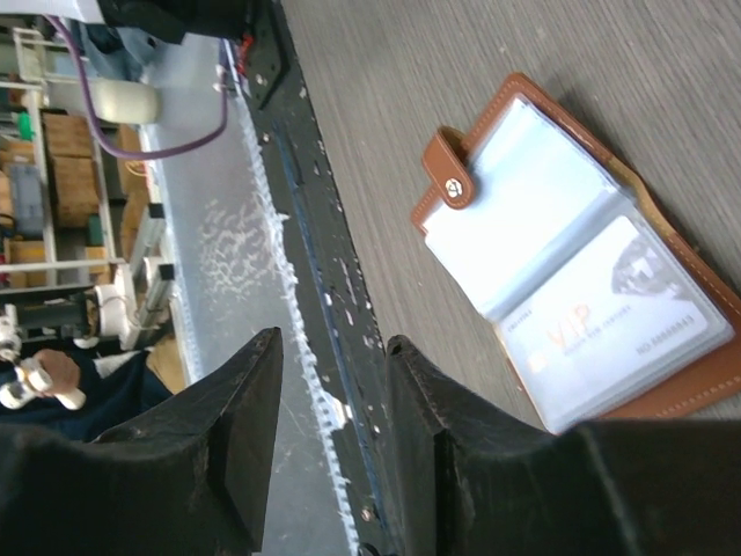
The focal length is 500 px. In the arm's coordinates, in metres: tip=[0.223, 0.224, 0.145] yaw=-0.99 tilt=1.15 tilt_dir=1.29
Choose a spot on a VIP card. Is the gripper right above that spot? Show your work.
VIP card: pixel (616, 324)
Going straight down, the gripper lands at: (570, 307)
Offset right in the image ≈ 0.022 m
Offset up in the image ≈ -0.004 m
Image right, in the arm's axes = (cos(yaw), sin(yaw)) = (cos(-0.99), sin(-0.99)) = (0.549, -0.836)
Image up, in the arm's axes = (-sin(yaw), cos(yaw)) = (0.836, 0.549)
Move = offset right * image right + offset up * image up = 0.022 * (0.549, -0.836) + (-0.004) * (0.836, 0.549) = (0.009, -0.021) m
Goal = tip + move = (0.223, 0.224) + (0.009, -0.021) = (0.232, 0.203) m
Distance to move = sqrt(0.009^2 + (-0.021)^2) = 0.023 m
Lined up (within 0.02 m)? 0.023 >= 0.02, so no
